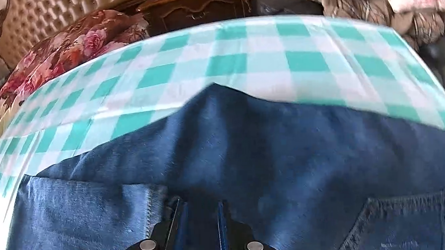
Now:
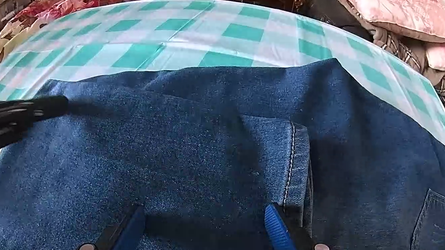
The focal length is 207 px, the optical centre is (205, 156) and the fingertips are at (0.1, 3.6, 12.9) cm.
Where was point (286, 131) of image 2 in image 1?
[145, 195]
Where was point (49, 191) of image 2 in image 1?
out of view
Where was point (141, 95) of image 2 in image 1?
[65, 186]
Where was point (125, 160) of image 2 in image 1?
[64, 233]
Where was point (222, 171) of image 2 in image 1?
[111, 233]
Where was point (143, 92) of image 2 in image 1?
[67, 182]
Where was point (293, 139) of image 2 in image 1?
[150, 201]
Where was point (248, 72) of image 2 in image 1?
[134, 136]
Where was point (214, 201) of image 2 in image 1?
out of view
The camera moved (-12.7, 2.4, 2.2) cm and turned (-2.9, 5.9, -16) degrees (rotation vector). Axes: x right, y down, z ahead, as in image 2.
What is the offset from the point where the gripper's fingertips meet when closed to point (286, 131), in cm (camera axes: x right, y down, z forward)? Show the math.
In image 1: (145, 195)
Lens distortion: small
Without the rotation = (145, 195) rotated by (2.9, -5.9, 16) degrees = (114, 164)
Parallax in x = 114 - 286 = -172 px
Pixels from centre = 114 - 205 = -91 px
Depth = (focal length × move right - pixels from centre × move ahead) / parallax = (207 × (-12.7) - (-91) × 2.2) / (-172) = (-2628.9 - (-200.2)) / (-172) = -2428.7 / (-172) = 14.1 cm
Right of the camera ≈ 5.9 cm
Down from the camera ≈ -1.8 cm
From the fingertips = (right, down, depth) - fingertips = (5.9, -1.8, 14.1) - (0.1, 3.6, 12.9) = (5.8, -5.4, 1.2) cm
Between the fingers? no
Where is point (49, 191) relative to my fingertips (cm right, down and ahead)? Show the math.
In image 1: out of view, so can't triangulate
Depth ≈ 12.5 cm
Right of the camera ≈ -12.2 cm
Down from the camera ≈ 2.7 cm
From the fingertips = (right, down, depth) - fingertips = (-12.2, 2.7, 12.5) - (0.1, 3.6, 12.9) = (-12.3, -0.9, -0.4) cm
Between the fingers? no
